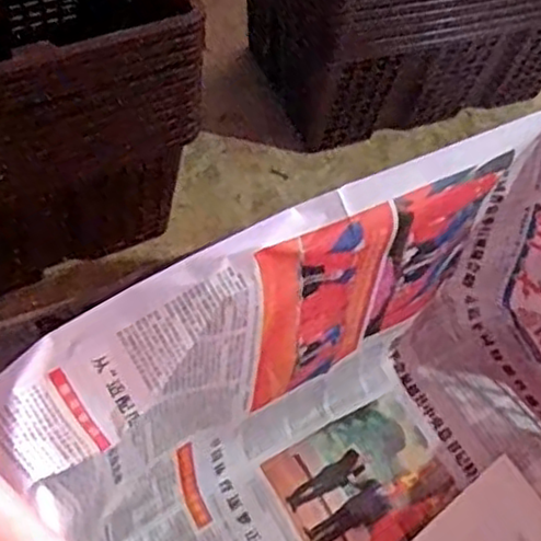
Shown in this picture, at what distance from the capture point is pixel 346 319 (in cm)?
55.3

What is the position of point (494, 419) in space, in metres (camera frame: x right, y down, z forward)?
(0.186, 0.122, 0.635)

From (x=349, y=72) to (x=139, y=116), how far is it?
0.316m

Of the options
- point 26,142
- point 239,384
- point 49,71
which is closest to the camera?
point 239,384

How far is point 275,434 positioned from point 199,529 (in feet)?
0.297

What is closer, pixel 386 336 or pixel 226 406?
pixel 226 406

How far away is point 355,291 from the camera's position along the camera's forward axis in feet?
1.751

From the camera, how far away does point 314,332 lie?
21.42 inches

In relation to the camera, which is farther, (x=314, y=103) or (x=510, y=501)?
(x=314, y=103)

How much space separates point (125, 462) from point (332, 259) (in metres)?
0.196

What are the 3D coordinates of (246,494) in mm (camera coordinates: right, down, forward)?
(-18, 170, 606)

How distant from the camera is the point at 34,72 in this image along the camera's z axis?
595mm

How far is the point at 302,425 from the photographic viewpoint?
63.7cm

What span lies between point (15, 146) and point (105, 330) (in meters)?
0.297

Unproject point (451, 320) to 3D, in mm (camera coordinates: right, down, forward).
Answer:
(163, 43, 673)

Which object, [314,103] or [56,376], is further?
[314,103]

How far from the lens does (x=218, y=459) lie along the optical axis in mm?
600

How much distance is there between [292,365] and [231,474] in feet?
0.379

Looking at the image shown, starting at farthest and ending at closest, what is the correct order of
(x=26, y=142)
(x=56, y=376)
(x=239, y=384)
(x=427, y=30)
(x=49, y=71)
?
(x=427, y=30)
(x=26, y=142)
(x=49, y=71)
(x=239, y=384)
(x=56, y=376)

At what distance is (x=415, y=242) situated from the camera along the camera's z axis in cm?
53.6

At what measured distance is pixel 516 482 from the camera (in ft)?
1.924

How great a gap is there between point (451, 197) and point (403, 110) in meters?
0.493

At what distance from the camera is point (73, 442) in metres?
0.423
